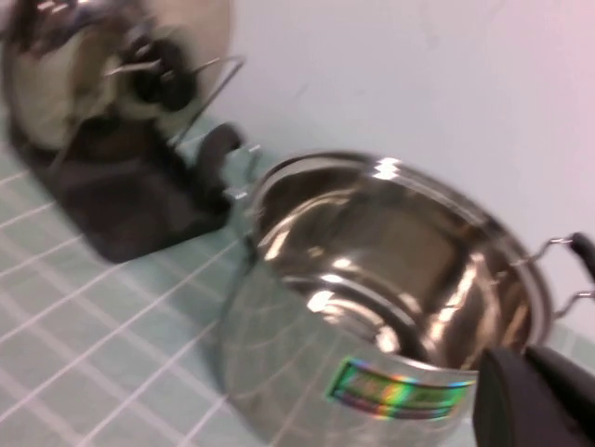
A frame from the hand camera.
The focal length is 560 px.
(1) When you look at this photo, can you tell me which of the two, the point at (149, 143) or the point at (107, 47), is positioned farther away from the camera that took it?
Solution: The point at (149, 143).
(2) Work out how far the point at (407, 309) is from the camera's viewpoint. Roughly is fine.
Solution: 518 millimetres.
(3) From the camera's point of view, is the point at (490, 282) more than 600 millimetres away? (Y/N)
Solution: N.
(4) Estimate the camera's range to the point at (495, 154). Roughly is fine.
Solution: 593 millimetres.
(5) If I'm looking through this camera, how far away is the point at (235, 48)? Roughly is fine.
Solution: 696 millimetres.
(6) Please give distance of the point at (235, 48) from the point at (94, 18). Roughly is fine.
Solution: 282 millimetres.
(7) Find the depth of the point at (94, 18). Roughly is fine.
Solution: 434 millimetres.
